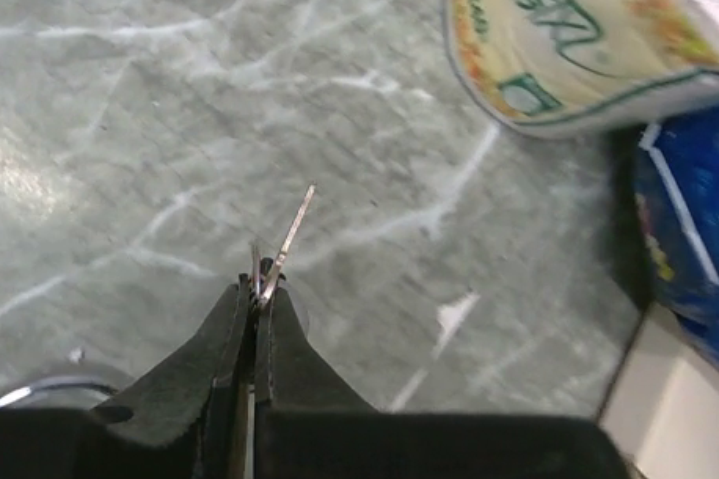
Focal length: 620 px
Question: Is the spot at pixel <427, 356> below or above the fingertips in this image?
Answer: below

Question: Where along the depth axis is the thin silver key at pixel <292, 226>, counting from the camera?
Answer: 21.0 cm

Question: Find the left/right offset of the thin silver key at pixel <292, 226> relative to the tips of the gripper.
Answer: right: 1.0 cm

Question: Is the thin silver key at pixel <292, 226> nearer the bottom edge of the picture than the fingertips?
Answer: no

